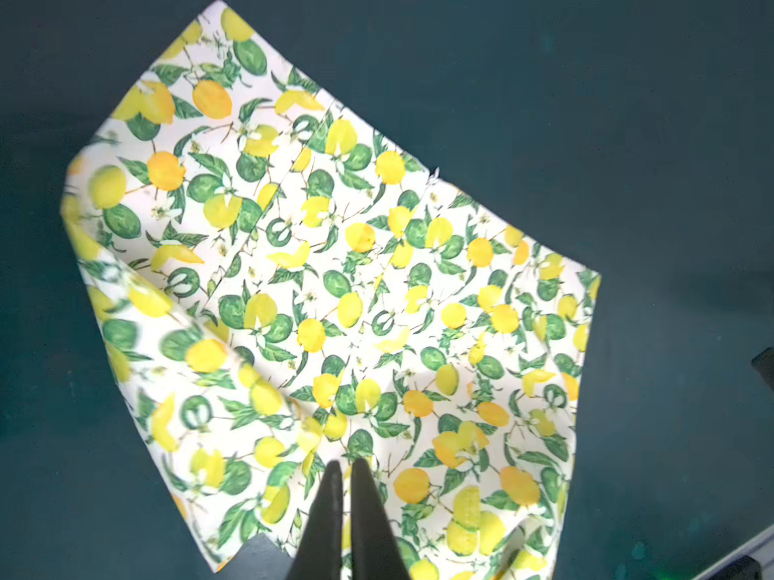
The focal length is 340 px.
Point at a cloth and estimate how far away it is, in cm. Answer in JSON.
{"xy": [329, 312], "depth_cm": 25.1}
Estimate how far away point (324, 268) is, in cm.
24.9
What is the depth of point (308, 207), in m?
0.24
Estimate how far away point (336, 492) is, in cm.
8.0
